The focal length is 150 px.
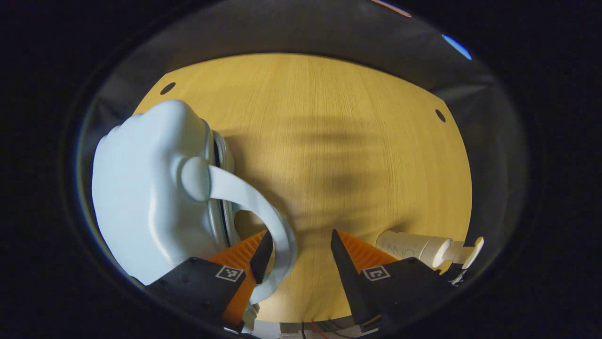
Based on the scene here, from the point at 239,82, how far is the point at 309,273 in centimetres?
43.0

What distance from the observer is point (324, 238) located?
19.2 centimetres

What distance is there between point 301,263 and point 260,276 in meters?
0.12

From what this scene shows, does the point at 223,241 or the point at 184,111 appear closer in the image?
the point at 184,111

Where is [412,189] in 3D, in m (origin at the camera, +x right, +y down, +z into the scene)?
(0.205, 0.036, 0.220)

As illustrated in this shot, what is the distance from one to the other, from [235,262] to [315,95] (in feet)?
1.00

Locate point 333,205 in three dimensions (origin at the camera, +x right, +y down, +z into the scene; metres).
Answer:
(0.046, 0.052, 0.207)

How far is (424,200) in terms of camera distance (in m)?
0.22

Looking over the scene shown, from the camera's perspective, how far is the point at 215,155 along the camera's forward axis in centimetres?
12.8

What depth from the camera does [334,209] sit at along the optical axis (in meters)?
0.20

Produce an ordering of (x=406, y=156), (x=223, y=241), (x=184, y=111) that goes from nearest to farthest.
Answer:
1. (x=184, y=111)
2. (x=223, y=241)
3. (x=406, y=156)

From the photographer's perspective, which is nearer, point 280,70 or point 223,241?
point 223,241

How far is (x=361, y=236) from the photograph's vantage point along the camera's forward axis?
0.640ft

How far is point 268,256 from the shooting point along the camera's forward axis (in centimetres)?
11.4

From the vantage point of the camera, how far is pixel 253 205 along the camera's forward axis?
0.11 metres

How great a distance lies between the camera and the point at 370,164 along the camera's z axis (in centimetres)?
22.9

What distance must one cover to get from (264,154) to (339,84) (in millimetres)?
239

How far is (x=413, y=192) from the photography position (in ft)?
0.72

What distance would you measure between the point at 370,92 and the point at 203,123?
335 mm

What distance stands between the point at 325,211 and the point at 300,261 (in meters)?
0.09

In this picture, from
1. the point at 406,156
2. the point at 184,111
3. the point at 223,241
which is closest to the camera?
the point at 184,111

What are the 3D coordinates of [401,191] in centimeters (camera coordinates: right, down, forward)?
(17.5, 3.7, 21.9)

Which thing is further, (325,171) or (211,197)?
(325,171)
